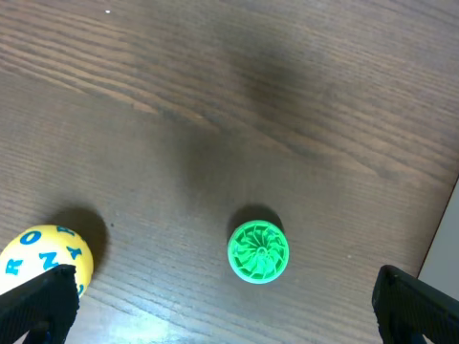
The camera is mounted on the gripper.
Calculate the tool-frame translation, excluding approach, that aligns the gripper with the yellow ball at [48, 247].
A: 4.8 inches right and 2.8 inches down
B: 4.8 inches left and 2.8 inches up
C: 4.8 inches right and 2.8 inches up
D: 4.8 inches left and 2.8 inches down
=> D
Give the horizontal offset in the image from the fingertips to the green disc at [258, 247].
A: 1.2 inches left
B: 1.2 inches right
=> B
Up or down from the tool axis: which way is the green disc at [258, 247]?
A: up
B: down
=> B
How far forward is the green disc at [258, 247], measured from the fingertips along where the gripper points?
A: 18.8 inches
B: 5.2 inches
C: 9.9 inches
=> B
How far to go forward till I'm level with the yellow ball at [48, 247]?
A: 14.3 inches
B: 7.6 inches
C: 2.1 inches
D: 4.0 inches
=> D
